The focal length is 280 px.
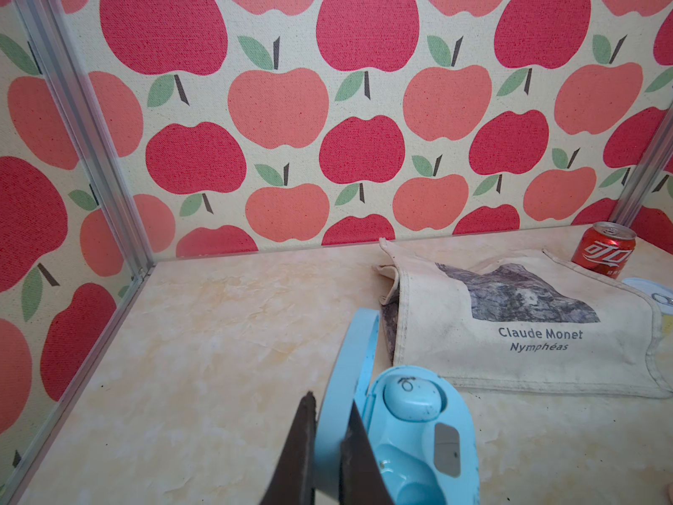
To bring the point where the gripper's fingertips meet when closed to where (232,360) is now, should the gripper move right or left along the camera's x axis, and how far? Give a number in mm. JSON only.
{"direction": "left", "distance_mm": 148}

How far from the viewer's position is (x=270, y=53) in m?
0.489

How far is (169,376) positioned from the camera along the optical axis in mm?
386

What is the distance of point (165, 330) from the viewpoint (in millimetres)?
449

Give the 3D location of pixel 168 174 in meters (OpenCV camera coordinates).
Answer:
(-0.338, -0.147, 0.551)

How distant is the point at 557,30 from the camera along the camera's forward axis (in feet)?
1.818

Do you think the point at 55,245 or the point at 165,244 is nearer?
the point at 55,245

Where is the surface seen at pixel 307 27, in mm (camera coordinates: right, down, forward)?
(-52, -365, 483)

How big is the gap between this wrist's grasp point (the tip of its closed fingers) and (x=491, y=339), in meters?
0.339

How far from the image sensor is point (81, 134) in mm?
466

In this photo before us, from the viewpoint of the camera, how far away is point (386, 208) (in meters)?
0.675

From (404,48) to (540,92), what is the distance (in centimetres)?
31.8

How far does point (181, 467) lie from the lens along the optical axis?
0.302 meters

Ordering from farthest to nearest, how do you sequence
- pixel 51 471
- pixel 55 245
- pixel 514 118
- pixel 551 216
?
pixel 551 216 > pixel 514 118 > pixel 55 245 > pixel 51 471

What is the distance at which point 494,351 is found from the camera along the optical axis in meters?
0.367

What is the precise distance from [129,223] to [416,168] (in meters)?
0.617

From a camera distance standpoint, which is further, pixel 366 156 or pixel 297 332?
pixel 366 156

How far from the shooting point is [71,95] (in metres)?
0.439

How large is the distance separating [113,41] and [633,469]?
869 millimetres

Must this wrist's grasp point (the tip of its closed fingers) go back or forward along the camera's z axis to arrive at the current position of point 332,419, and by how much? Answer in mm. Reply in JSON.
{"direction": "back", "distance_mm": 20}

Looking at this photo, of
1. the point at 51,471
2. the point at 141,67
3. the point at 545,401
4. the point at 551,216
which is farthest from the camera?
the point at 551,216

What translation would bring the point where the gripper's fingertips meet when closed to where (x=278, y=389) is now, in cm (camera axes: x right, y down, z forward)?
(-7.5, 12.0, 27.8)

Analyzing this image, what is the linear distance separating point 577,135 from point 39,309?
1.076 metres

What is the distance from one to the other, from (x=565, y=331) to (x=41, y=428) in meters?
0.655

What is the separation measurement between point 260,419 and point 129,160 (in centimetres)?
50.4

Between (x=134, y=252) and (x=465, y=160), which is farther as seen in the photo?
(x=465, y=160)

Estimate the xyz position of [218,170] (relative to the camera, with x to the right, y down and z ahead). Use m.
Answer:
(-0.242, -0.157, 0.567)
